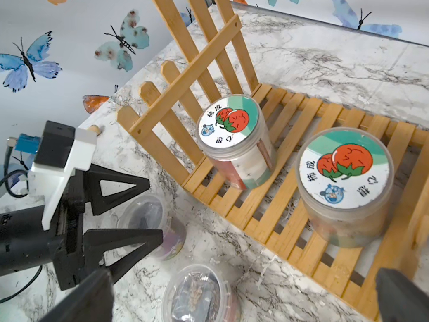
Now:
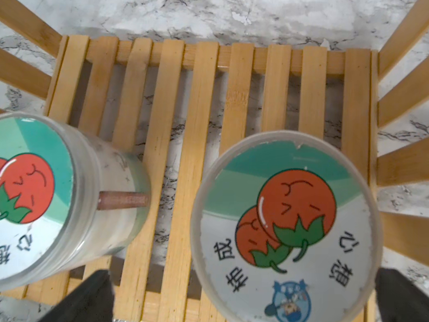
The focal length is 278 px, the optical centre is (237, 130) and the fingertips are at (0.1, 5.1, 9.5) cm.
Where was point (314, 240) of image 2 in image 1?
[355, 174]
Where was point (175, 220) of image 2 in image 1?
[282, 187]
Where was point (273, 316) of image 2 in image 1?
[323, 195]
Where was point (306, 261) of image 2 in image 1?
[348, 181]
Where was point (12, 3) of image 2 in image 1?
[249, 61]
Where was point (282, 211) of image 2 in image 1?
[344, 158]
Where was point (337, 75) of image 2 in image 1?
[418, 145]
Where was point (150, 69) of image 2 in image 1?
[297, 111]
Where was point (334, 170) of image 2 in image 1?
[376, 150]
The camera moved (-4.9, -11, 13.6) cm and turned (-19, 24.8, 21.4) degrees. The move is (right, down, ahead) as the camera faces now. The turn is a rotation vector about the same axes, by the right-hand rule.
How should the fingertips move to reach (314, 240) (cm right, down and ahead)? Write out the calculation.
Match in image 1: (355, 174)
Lens distortion: small
Corrected for the turn = (355, 174) rotated by (19, -24.8, -21.4) degrees = (221, 60)
Disparity in y = 60 - 240 = -180 px
Pixels from centre = 60 - 130 = -70 px
Depth = (focal length · move down - pixels from centre · move ahead) / disparity = (278 · (-11) - (-70) · 13.6) / (-180) = (-3058 - (-952)) / (-180) = -2106 / (-180) = 11.7 cm
Right of the camera ≈ 3.3 cm
Down from the camera ≈ 4.3 cm
From the fingertips = (right, down, depth) - fingertips = (3.3, 4.3, 11.7) - (0.1, 5.1, 9.5) = (3.2, -0.8, 2.2) cm
Would closing now pinch that exact spot? no
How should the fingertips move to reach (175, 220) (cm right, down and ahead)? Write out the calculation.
Match in image 1: (282, 187)
Lens distortion: small
Corrected for the turn = (282, 187) rotated by (19, -24.8, -21.4) degrees = (162, 97)
Disparity in y = 97 - 220 = -123 px
Pixels from centre = 97 - 130 = -33 px
Depth = (focal length · move down - pixels from centre · move ahead) / disparity = (278 · (-11) - (-33) · 13.6) / (-123) = (-3058 - (-448.8)) / (-123) = -2609.2 / (-123) = 21.2 cm
Right of the camera ≈ -4.8 cm
Down from the camera ≈ 6.4 cm
From the fingertips = (right, down, depth) - fingertips = (-4.8, 6.4, 21.2) - (0.1, 5.1, 9.5) = (-4.9, 1.3, 11.7) cm
Would closing now pinch that exact spot? no
